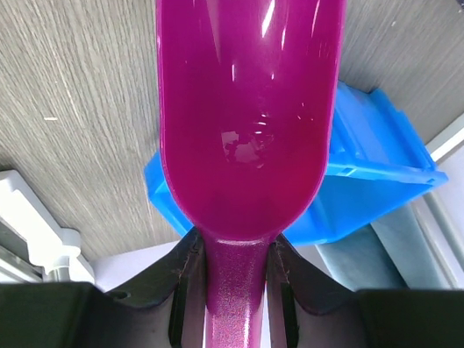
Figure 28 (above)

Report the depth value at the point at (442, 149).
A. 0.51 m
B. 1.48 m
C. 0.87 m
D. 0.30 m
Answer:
A. 0.51 m
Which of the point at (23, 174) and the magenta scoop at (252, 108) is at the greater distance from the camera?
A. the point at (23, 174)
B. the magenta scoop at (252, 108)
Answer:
A. the point at (23, 174)
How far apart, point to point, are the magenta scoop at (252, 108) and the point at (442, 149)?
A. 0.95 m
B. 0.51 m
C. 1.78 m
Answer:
B. 0.51 m
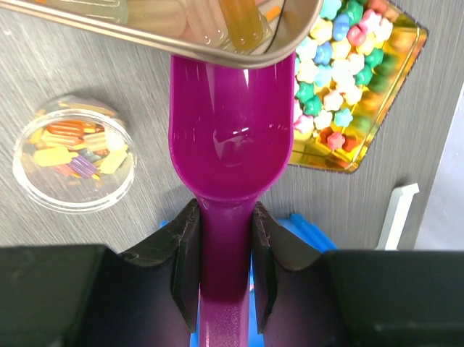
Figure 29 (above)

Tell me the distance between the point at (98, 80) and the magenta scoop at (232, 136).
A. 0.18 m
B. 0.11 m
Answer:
A. 0.18 m
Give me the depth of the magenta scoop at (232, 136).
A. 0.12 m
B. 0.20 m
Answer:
A. 0.12 m
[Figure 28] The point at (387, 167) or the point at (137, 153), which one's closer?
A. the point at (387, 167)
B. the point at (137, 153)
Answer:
A. the point at (387, 167)
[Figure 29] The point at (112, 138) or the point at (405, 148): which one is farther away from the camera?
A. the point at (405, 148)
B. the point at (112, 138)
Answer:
A. the point at (405, 148)
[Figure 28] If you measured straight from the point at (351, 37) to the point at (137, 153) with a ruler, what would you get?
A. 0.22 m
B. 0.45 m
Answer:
A. 0.22 m
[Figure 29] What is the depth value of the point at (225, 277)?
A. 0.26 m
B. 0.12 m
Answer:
B. 0.12 m
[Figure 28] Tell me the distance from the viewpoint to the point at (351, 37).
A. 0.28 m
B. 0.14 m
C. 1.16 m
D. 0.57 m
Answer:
A. 0.28 m
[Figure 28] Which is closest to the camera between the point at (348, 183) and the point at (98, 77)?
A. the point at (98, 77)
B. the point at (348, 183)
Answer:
A. the point at (98, 77)
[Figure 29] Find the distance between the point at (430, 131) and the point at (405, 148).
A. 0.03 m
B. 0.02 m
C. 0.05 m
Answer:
C. 0.05 m
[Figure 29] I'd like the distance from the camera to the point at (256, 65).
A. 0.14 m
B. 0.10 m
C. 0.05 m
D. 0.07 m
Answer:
B. 0.10 m
